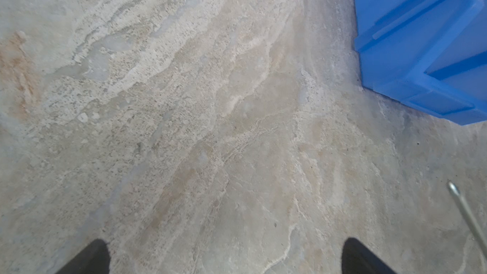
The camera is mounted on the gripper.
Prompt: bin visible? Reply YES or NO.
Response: YES

